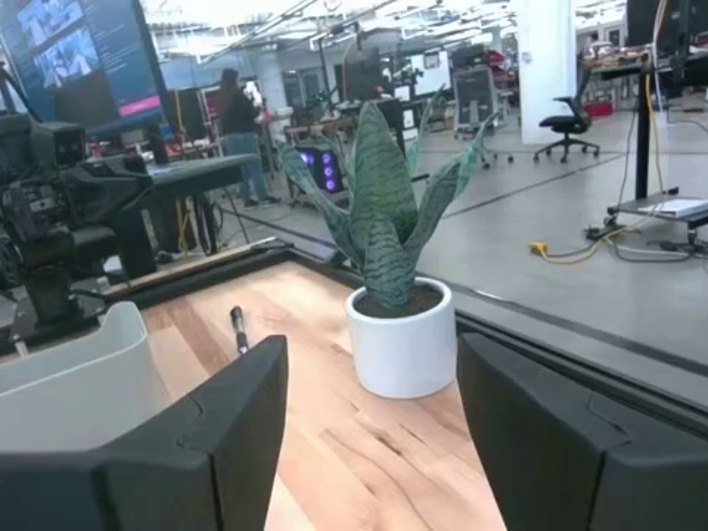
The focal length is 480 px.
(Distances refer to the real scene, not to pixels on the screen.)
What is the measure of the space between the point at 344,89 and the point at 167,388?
466.6cm

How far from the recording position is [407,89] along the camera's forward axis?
477.6 centimetres

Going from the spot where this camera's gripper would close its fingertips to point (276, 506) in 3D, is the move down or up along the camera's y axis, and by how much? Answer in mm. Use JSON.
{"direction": "down", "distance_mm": 144}

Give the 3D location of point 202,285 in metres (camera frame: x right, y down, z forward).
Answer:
(-0.247, 0.032, 0.769)

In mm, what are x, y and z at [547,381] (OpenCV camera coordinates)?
(32, 19, 81)

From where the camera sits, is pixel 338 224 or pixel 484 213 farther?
pixel 484 213

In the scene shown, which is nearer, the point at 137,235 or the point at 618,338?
the point at 137,235

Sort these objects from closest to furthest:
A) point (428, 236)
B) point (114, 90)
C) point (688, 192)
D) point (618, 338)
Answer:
point (428, 236) → point (114, 90) → point (618, 338) → point (688, 192)

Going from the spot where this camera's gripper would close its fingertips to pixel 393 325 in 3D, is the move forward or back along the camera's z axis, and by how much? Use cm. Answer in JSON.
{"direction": "forward", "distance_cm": 28.2}

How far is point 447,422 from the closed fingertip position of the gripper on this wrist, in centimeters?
29.7

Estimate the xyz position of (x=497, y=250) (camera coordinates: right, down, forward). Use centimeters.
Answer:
(96.8, -10.5, 331.2)

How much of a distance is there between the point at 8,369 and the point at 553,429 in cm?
57.8

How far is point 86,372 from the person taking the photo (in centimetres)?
40.1

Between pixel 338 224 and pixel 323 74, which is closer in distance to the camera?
pixel 338 224

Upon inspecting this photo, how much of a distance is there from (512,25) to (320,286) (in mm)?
5284

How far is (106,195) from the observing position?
52.4 centimetres

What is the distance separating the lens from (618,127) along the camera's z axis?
5.811 meters

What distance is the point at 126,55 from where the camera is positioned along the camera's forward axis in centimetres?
100.4

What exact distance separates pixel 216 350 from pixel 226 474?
1.690 ft

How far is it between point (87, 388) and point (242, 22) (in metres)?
5.081

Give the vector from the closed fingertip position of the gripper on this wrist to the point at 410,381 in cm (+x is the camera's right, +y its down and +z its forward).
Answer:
(4.4, 7.9, 30.1)

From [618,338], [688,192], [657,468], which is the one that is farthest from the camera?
[688,192]

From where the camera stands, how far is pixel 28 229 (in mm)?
487

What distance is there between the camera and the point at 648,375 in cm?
184.0

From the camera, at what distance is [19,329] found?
0.638m

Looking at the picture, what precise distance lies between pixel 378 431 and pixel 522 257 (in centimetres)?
294.3

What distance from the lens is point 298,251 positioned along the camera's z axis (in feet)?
2.705
